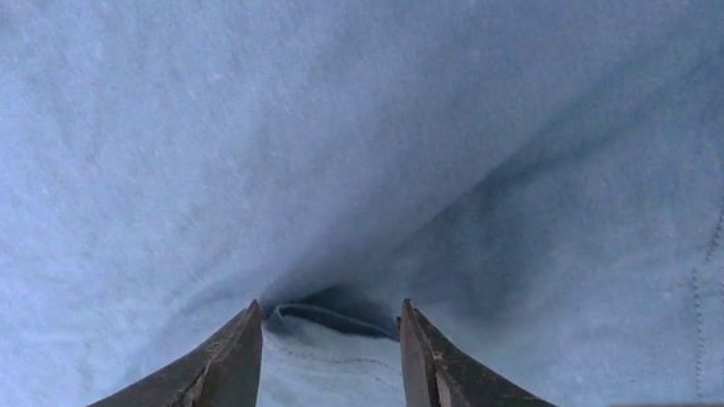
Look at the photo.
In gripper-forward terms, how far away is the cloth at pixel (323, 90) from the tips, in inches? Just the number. 1.6
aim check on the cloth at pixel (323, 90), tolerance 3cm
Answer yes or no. no
